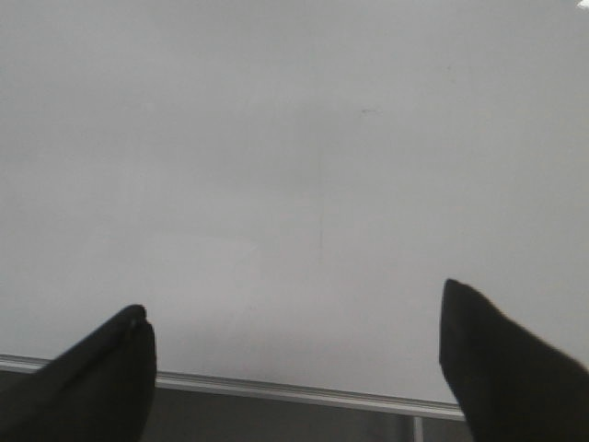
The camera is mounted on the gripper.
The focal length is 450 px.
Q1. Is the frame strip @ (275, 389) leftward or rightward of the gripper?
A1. left

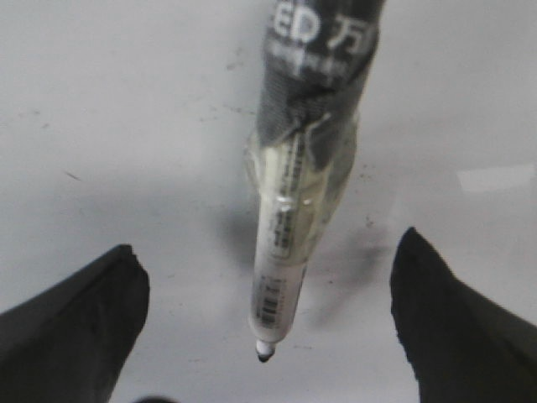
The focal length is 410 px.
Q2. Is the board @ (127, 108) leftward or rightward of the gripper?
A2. left

